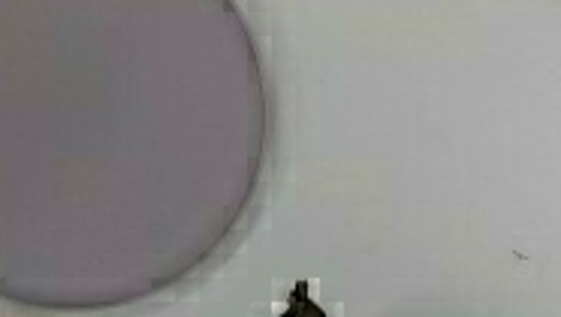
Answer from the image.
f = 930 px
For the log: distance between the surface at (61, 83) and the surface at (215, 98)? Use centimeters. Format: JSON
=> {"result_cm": 8.7}
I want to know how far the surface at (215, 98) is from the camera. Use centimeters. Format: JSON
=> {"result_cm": 53.3}
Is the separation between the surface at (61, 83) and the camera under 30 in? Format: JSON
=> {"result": true}
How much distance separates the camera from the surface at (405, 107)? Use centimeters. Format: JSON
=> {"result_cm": 54.8}
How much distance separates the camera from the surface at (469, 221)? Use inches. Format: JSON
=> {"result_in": 21.7}
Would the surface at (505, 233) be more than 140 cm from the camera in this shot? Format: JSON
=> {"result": false}
